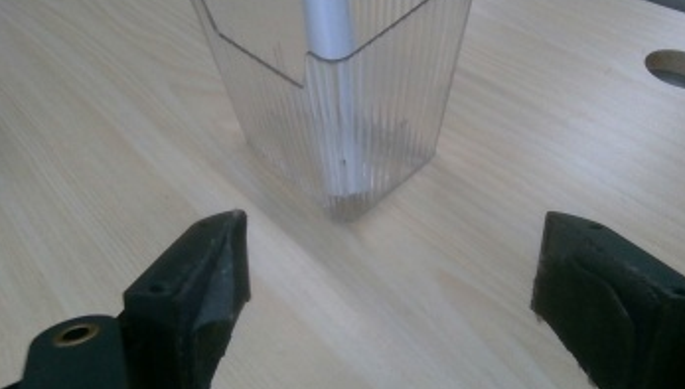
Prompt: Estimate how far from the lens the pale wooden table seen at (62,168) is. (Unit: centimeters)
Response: Approximately 27.8 centimeters.

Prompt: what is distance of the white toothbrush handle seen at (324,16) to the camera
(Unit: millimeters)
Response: Approximately 215 millimeters.

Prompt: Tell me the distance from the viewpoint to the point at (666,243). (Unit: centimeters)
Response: Approximately 22.1 centimeters.

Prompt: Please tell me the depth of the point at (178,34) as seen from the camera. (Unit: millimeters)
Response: Approximately 374 millimeters.

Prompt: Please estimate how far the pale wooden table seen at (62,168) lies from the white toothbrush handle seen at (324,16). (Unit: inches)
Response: Approximately 7.7 inches.

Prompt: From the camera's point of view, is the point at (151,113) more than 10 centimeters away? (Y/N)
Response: Y.

